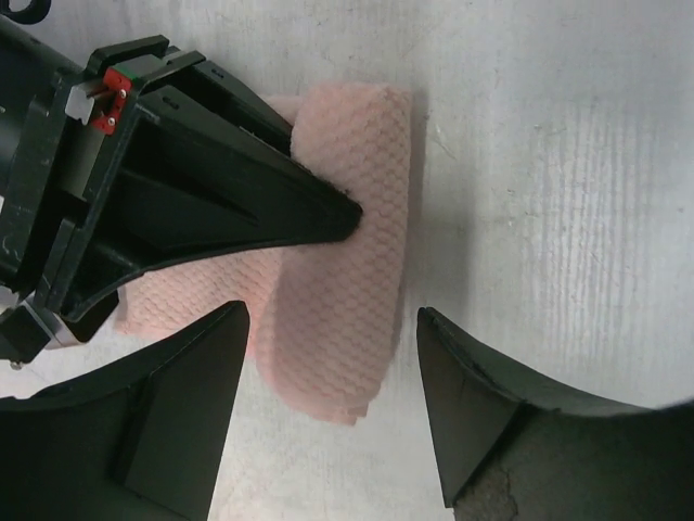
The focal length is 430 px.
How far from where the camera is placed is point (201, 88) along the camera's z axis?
161 mm

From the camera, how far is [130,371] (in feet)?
0.280

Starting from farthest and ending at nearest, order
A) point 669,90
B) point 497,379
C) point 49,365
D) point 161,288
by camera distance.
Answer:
point 49,365 > point 161,288 > point 669,90 > point 497,379

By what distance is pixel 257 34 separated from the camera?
0.183m

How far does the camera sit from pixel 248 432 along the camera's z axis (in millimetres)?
239

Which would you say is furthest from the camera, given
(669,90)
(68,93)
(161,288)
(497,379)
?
(161,288)

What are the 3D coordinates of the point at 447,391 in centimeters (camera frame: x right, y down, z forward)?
(2.5, 3.1, 10.4)

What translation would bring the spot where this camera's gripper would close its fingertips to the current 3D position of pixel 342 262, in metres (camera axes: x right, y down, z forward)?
(0.004, -0.018, 0.014)

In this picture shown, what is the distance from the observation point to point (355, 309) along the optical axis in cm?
16.4

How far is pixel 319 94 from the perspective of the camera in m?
0.151

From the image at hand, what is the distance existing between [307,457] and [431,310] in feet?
0.458

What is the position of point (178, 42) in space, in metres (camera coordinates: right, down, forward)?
(-0.076, -0.102, 0.193)

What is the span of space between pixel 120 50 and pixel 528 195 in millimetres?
154

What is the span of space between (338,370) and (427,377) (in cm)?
4.7

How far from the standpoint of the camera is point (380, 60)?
0.172 meters

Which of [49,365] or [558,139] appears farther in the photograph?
[49,365]

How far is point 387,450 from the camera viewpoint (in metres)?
0.217

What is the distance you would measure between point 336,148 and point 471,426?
0.343ft

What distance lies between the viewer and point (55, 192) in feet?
0.445

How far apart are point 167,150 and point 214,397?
80 mm

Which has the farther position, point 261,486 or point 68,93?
point 261,486

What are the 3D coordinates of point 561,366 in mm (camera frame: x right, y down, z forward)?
(93, 43, 183)

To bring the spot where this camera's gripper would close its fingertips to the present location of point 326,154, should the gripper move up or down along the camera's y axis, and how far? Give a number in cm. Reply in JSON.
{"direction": "up", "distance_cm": 5.7}

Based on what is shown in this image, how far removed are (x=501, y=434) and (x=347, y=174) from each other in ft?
0.356

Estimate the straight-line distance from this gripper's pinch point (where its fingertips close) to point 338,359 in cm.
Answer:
2.7

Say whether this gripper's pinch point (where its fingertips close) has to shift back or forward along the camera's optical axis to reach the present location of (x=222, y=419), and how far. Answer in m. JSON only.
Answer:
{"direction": "back", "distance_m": 0.028}

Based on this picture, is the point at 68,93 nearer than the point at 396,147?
Yes
